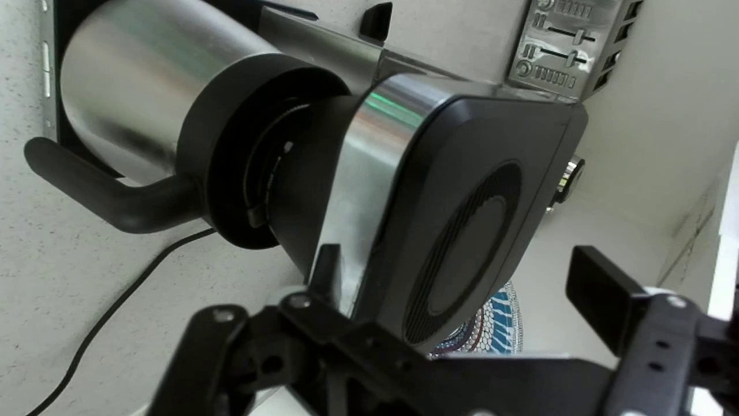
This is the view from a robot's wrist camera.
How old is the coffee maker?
The photo can't show how old the coffee maker is.
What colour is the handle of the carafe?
The carafe's handle is black.
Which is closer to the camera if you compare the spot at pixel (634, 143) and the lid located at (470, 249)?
The lid located at (470, 249)
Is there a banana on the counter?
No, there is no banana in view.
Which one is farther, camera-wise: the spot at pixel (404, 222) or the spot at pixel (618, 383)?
The spot at pixel (404, 222)
